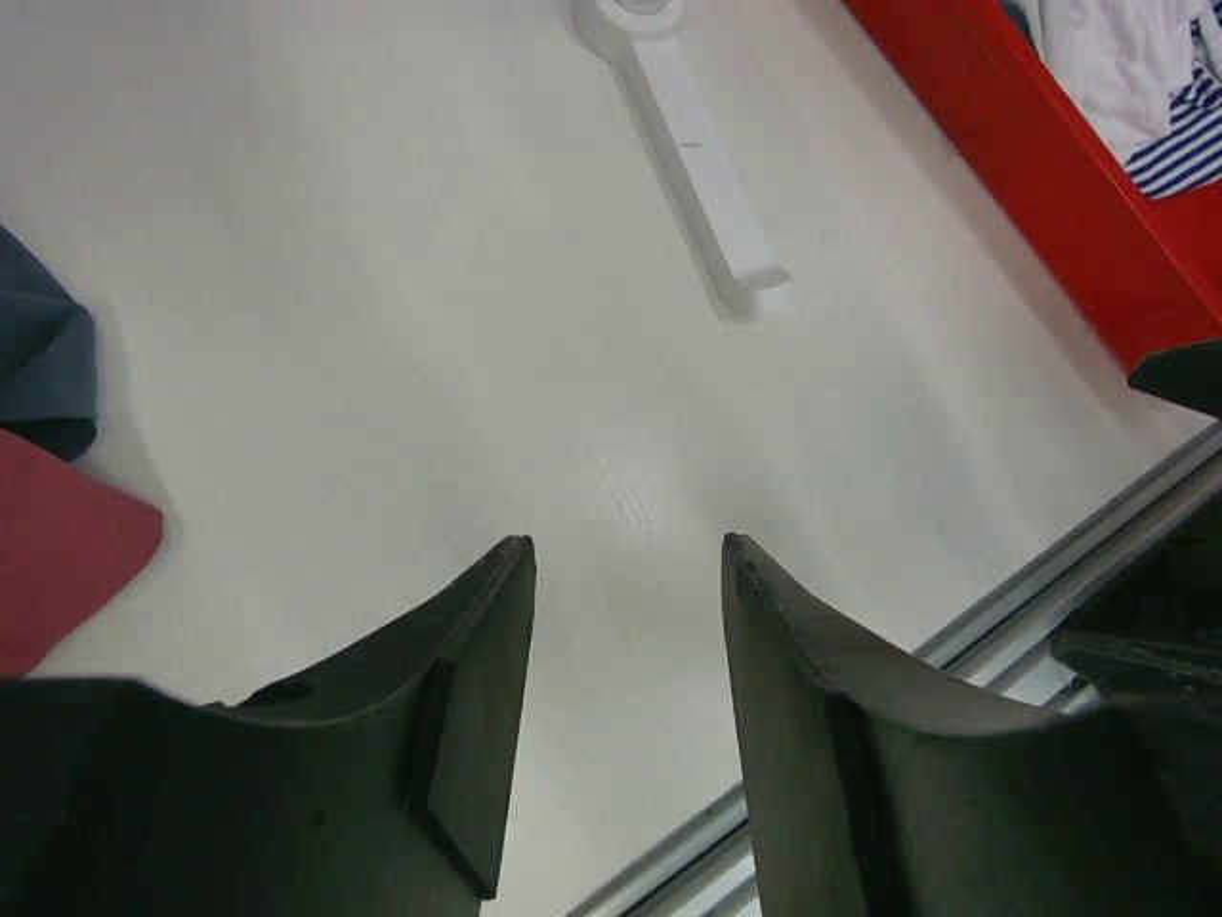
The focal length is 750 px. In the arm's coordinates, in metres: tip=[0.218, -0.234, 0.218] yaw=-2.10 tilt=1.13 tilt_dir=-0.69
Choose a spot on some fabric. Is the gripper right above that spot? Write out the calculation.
Fabric: pixel (48, 373)
Where the gripper would land: (489, 599)
Offset right in the picture ≈ -0.176 m
Offset up in the picture ≈ 0.081 m
Picture right, in the arm's axes = (cos(yaw), sin(yaw)) = (cos(-2.10), sin(-2.10)) = (-0.505, -0.863)
Picture up, in the arm's axes = (-sin(yaw), cos(yaw)) = (0.863, -0.505)
Move = offset right * picture right + offset up * picture up = -0.176 * (-0.505, -0.863) + 0.081 * (0.863, -0.505) = (0.159, 0.111) m
Goal = tip + move = (0.218, -0.234) + (0.159, 0.111) = (0.377, -0.123) m
Distance to move = sqrt(0.159^2 + 0.111^2) = 0.194 m
Lined up (within 0.02 m)? 0.194 >= 0.02, so no
